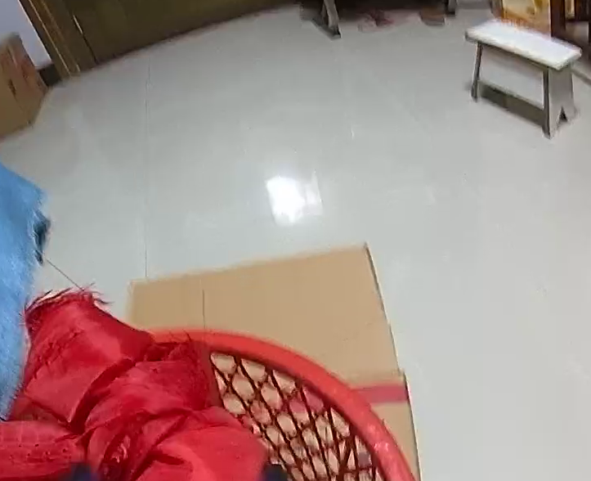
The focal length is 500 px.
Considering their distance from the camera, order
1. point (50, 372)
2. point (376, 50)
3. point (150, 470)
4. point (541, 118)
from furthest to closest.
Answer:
point (376, 50)
point (541, 118)
point (50, 372)
point (150, 470)

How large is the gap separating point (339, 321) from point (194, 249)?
0.828 metres

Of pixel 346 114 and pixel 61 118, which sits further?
pixel 61 118

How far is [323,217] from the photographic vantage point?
118.4 centimetres

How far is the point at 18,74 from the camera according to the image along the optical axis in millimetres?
2021

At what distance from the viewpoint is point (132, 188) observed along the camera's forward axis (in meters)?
1.440

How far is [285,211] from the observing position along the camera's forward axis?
4.012ft

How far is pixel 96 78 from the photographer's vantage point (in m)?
2.270

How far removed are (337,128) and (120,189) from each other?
66.7cm

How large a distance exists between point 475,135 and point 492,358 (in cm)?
71.4

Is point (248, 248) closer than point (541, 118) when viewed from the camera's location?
Yes

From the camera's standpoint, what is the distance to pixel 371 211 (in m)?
1.173

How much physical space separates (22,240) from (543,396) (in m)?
0.813

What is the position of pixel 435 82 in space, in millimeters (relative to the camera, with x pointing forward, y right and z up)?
(1578, 480, 531)

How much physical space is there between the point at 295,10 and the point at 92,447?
254.9 cm

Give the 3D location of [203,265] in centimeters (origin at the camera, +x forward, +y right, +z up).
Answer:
(113.7, -20.9, -5.7)

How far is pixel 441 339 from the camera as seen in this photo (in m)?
0.887

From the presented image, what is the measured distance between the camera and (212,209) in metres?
1.283

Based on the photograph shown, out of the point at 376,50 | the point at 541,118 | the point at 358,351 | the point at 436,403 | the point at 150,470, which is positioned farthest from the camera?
the point at 376,50

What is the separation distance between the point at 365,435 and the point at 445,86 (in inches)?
60.94

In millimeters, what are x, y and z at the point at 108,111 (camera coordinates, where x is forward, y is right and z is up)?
(1912, -728, 549)

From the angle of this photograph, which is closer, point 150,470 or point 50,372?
point 150,470

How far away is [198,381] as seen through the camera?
0.119m
